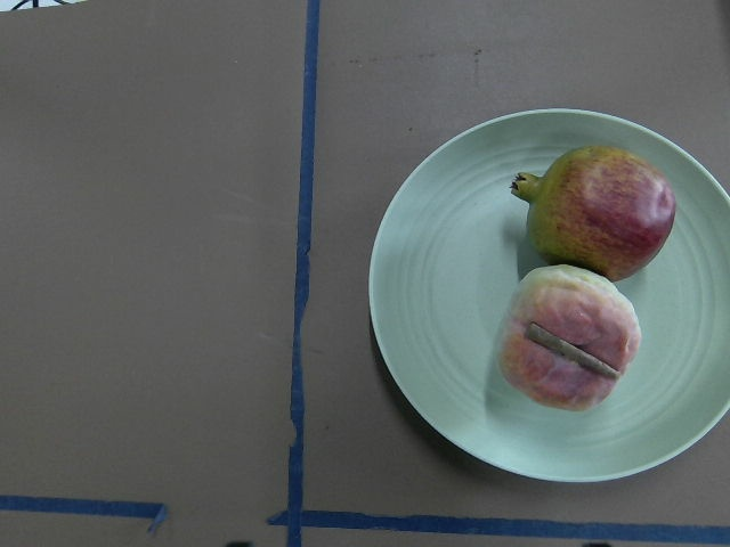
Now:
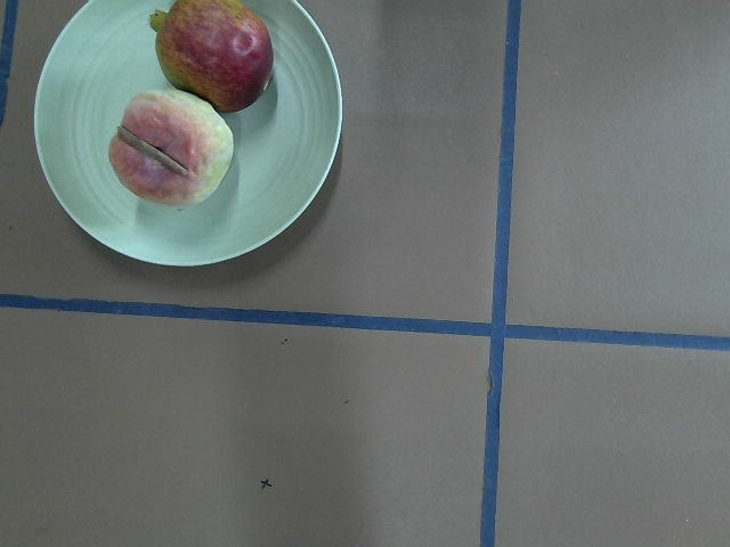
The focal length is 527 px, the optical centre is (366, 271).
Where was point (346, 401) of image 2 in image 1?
out of view
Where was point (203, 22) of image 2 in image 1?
[620, 188]
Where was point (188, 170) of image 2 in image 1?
[619, 372]
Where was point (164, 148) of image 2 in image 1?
[587, 347]
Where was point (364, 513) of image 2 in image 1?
out of view
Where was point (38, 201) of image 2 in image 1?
[356, 393]
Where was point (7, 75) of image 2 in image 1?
[308, 249]
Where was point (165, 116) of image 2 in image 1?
[595, 310]
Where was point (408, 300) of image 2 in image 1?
out of view
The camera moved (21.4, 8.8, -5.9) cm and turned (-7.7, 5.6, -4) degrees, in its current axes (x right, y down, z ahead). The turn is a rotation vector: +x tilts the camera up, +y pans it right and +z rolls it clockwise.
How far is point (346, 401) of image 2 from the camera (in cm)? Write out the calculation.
Same point in image 1: out of view, so can't triangulate
Estimated depth ≈ 39.9 cm
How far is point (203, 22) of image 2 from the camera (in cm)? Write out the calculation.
Same point in image 1: (620, 188)
Lens distortion: small
With the camera's turn undone = (620, 188) rotated by (7.7, -5.6, 4) degrees = (573, 135)
Parallax in x = 573 - 203 = 370 px
Pixels from centre = 573 - 366 = 207 px
Depth = (focal length * move right - pixels from centre * move ahead) / parallax = (527 * 21.4 - 207 * (-5.9)) / 370 = (11277.8 - (-1221.3)) / 370 = 12499.1 / 370 = 33.8 cm
